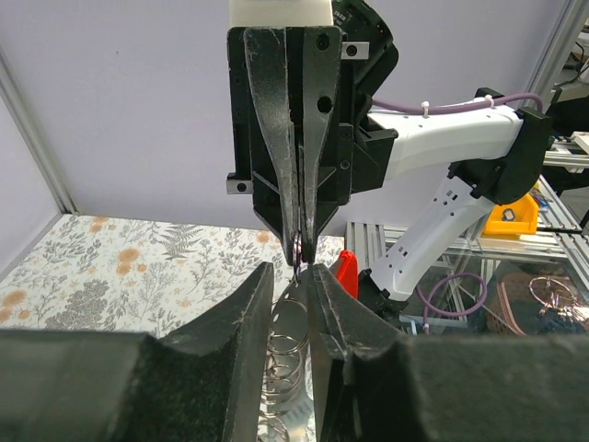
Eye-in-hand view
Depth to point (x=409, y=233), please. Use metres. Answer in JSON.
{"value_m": 0.528}
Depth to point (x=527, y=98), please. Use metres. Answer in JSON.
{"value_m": 0.469}
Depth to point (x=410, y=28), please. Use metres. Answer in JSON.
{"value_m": 0.591}
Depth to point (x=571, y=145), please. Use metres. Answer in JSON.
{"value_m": 1.182}
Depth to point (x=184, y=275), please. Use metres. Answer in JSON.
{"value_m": 0.750}
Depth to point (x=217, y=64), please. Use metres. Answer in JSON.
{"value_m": 0.671}
